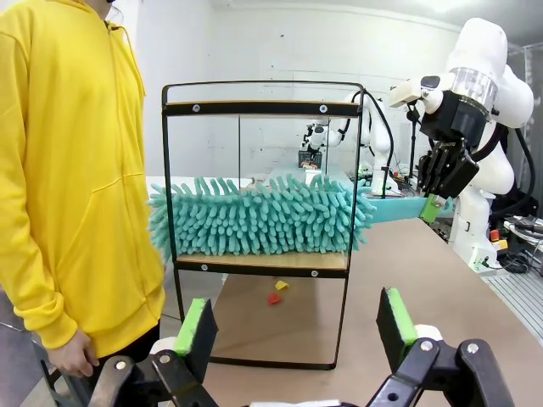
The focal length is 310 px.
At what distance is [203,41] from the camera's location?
9.848 ft

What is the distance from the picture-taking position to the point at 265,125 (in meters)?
3.544

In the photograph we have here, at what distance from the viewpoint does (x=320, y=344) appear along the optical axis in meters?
0.436

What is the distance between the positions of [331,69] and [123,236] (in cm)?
347.9

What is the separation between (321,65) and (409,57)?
1160 mm

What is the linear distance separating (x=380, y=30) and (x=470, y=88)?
368.0 centimetres

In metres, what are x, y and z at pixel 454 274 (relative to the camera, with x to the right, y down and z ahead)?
(0.434, 0.157, 0.633)

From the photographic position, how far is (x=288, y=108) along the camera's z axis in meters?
0.294

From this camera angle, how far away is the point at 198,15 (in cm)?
277.4

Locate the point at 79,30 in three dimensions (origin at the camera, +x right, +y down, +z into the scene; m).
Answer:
(-0.309, -0.286, 0.364)

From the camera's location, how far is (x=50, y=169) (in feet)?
1.173

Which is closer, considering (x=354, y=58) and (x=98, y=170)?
(x=98, y=170)

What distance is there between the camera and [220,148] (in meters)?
3.620

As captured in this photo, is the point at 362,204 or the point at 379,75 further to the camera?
the point at 379,75

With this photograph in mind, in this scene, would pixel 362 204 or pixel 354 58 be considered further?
pixel 354 58

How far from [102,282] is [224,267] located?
10.19 inches

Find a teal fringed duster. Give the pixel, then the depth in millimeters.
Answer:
[264,216], 356 millimeters

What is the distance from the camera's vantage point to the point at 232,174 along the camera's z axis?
3.681 meters
